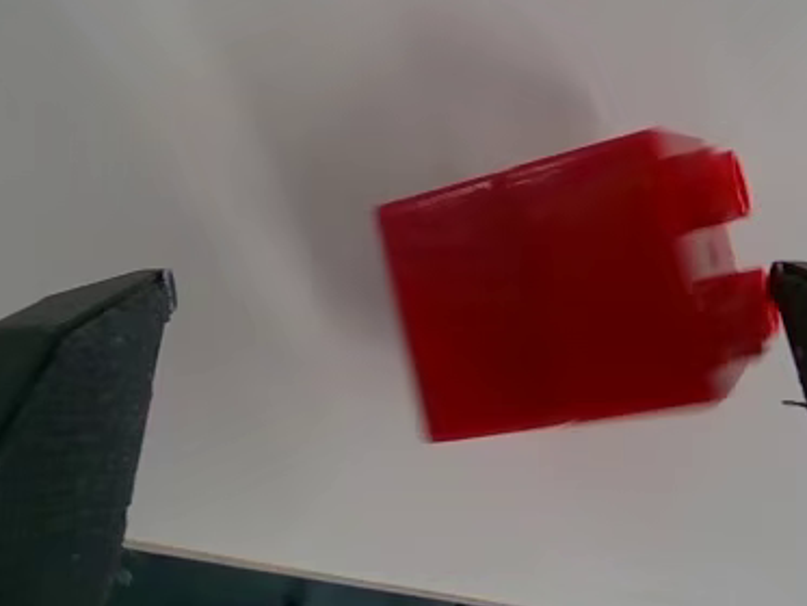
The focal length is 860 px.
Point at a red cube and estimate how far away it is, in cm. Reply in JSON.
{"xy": [567, 284], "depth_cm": 10.3}
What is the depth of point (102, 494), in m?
0.081
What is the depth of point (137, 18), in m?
0.144
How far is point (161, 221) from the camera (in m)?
0.138
